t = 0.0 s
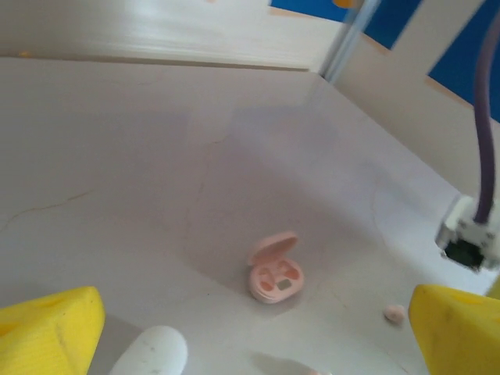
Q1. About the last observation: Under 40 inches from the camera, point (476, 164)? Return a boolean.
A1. True

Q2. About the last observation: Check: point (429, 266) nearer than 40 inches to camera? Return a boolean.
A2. True

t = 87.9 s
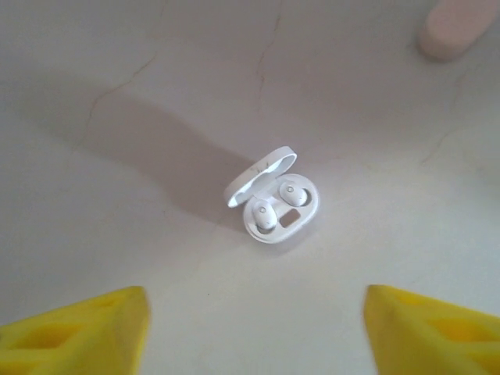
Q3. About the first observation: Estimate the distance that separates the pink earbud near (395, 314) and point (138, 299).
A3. 10.7 inches.

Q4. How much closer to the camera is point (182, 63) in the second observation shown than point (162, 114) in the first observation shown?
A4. 6.8 inches.

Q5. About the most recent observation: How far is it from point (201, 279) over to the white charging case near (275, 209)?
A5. 3.1 inches.

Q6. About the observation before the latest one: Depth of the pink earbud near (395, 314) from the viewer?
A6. 13.3 inches.

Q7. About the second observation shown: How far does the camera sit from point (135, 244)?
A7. 9.9 inches.

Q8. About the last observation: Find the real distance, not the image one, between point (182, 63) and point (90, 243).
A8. 7.1 inches.

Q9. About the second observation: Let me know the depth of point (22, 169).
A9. 11.1 inches.

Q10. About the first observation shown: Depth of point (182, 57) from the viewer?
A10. 24.0 inches.

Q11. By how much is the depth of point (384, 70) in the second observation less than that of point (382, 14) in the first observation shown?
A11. 18.7 inches.

